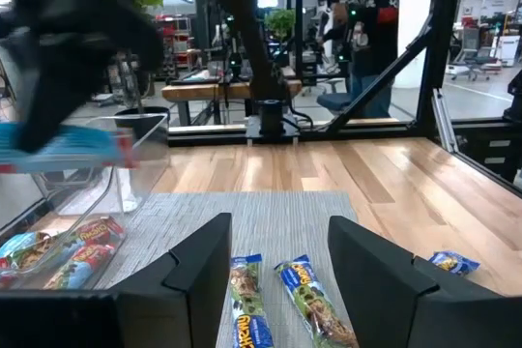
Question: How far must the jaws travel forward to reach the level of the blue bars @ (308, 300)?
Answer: about 13.2 cm

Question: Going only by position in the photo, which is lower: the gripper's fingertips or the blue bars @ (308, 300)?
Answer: the blue bars @ (308, 300)

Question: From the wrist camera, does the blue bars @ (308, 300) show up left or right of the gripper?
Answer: right

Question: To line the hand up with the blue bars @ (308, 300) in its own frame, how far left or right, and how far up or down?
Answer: 3.5 cm right, then 14.7 cm down

